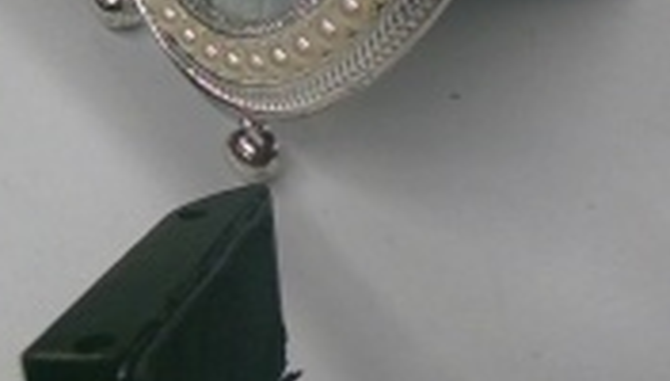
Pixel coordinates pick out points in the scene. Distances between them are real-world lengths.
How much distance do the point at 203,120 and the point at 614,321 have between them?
3.88 inches

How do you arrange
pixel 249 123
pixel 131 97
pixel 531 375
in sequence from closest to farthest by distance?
1. pixel 531 375
2. pixel 249 123
3. pixel 131 97

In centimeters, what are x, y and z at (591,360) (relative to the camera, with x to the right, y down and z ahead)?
(4.9, 3.3, 15.3)

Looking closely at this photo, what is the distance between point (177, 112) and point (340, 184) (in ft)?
0.134

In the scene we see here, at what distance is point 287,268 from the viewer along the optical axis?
0.168 m

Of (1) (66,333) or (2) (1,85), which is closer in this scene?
(1) (66,333)

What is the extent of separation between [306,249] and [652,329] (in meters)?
0.071

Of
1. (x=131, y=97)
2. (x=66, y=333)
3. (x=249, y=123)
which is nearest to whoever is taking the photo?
(x=66, y=333)

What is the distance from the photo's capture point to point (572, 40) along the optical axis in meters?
0.201

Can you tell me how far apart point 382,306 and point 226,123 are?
5.6cm

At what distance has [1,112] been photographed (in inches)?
7.61

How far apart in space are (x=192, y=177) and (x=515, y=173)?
0.068 m

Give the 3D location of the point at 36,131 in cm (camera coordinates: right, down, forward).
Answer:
(-6.1, -1.3, 19.0)

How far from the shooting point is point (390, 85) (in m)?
0.194

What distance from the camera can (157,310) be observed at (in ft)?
0.241

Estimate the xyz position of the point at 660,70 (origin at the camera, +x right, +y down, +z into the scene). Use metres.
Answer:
(0.081, -0.030, 0.194)

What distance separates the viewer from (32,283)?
169mm

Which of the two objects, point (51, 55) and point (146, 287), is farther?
point (51, 55)

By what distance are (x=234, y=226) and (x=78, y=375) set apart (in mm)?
27

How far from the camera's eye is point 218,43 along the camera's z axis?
172 millimetres

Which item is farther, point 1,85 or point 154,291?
point 1,85

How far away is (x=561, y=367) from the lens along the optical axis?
15.2cm

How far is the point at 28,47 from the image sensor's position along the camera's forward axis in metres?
0.204
